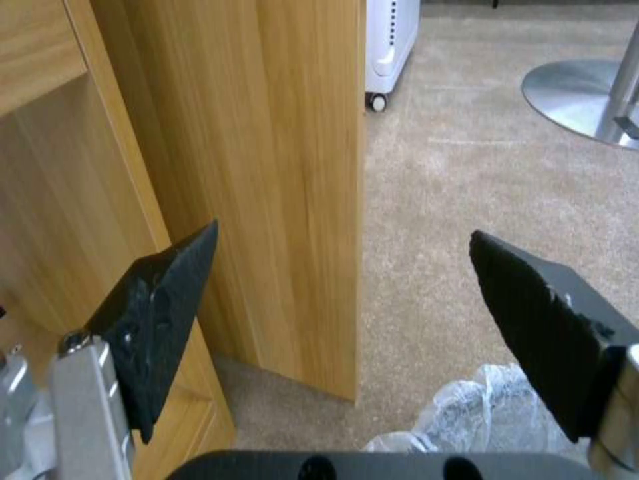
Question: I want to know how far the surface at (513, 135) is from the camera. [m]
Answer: Close to 0.912 meters.

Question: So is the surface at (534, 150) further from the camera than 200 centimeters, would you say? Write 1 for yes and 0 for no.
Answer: 0

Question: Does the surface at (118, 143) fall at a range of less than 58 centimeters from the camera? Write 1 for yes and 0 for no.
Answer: 1

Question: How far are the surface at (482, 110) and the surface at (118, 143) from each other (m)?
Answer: The distance is about 1.063 meters.

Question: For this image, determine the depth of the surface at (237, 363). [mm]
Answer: Its depth is about 545 millimeters.

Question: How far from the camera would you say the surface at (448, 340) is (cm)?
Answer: It's about 54.5 centimeters away.

